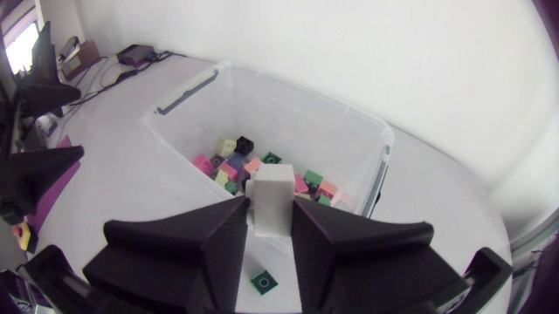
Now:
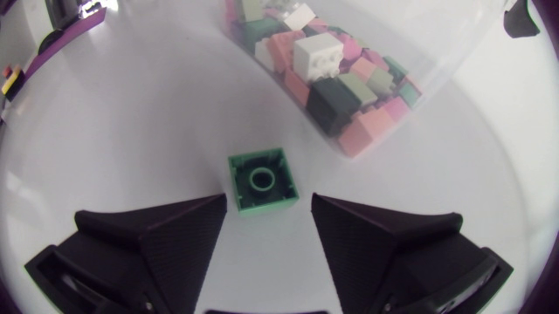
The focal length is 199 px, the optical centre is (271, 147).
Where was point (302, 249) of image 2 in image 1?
[288, 296]
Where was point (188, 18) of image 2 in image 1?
[162, 170]
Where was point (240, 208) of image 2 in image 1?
[261, 295]
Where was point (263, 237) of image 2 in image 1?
[272, 297]
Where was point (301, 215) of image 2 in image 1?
[283, 285]
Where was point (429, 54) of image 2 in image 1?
[350, 101]
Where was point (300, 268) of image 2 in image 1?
[290, 303]
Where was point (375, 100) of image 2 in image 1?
hidden
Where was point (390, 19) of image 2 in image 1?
[310, 82]
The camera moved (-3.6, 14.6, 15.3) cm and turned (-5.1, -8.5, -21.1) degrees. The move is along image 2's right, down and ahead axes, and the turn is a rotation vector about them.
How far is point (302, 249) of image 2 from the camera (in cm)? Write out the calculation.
Match in image 1: (288, 296)
Lens distortion: too large to triangulate
Depth by eye: about 10.5 cm
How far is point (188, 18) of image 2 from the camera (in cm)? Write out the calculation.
Match in image 1: (162, 170)
Lens distortion: too large to triangulate
Depth by eye: about 24.9 cm
